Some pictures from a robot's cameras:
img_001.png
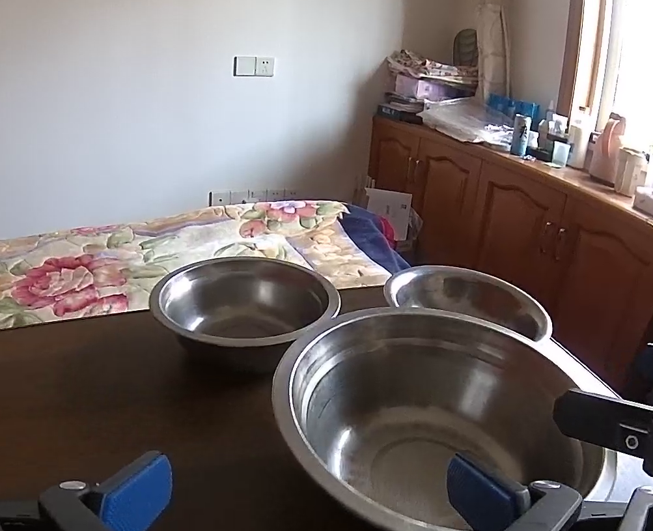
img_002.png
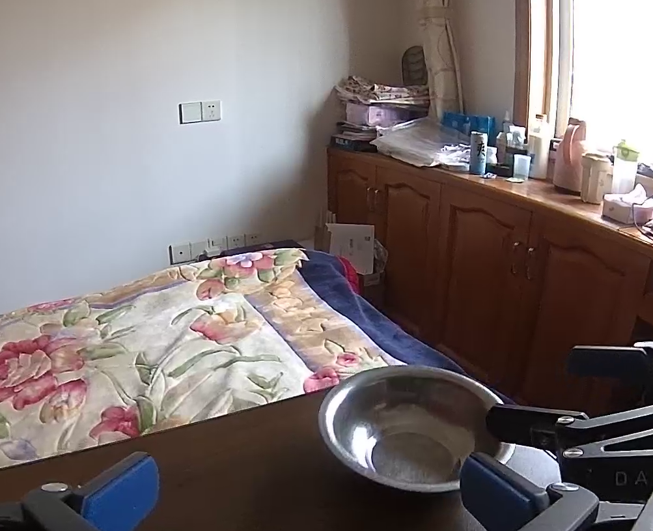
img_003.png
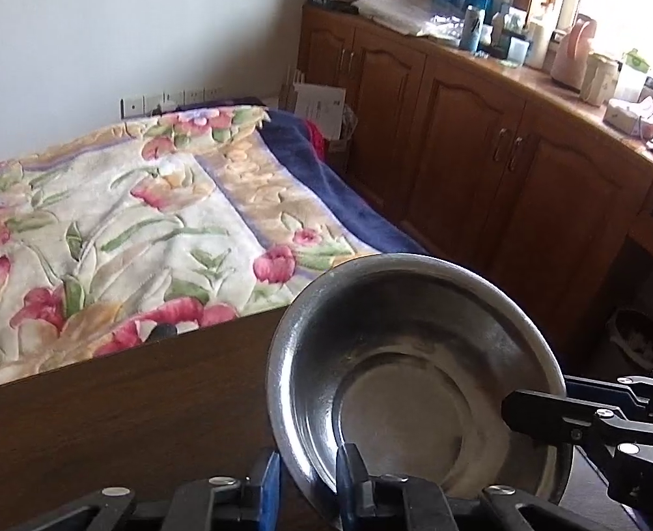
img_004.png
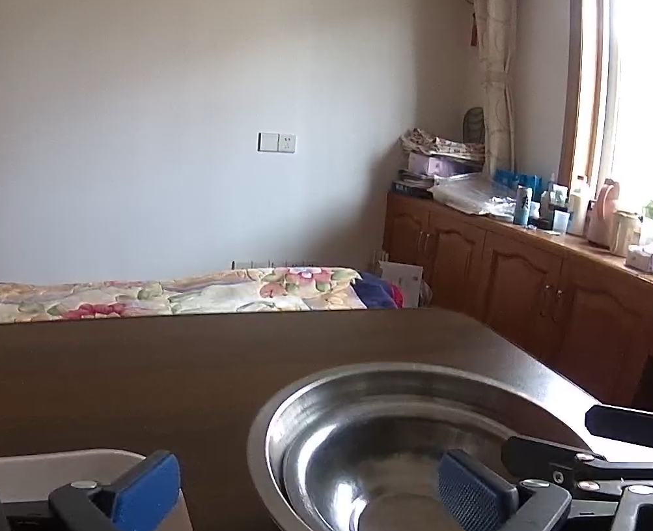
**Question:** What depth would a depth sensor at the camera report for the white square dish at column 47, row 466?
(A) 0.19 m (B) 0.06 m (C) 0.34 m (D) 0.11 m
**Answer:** (A)

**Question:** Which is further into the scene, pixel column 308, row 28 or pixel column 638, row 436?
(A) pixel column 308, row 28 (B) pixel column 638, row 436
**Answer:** (A)

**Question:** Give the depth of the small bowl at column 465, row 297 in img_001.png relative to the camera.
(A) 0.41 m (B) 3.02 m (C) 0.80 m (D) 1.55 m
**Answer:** (A)

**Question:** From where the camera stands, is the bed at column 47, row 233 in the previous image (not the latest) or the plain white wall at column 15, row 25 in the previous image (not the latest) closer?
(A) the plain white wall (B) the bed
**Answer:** (B)

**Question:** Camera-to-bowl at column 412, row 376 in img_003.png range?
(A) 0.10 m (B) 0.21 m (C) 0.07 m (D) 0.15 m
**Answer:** (B)

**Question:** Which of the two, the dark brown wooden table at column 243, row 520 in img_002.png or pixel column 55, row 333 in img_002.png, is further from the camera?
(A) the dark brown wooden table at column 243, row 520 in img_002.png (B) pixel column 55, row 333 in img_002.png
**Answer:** (B)

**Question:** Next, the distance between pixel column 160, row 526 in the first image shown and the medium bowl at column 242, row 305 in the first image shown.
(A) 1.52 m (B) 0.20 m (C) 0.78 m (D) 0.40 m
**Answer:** (B)

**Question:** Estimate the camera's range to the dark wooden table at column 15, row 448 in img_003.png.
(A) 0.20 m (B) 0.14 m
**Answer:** (A)

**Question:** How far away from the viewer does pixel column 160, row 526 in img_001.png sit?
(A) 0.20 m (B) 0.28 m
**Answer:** (A)

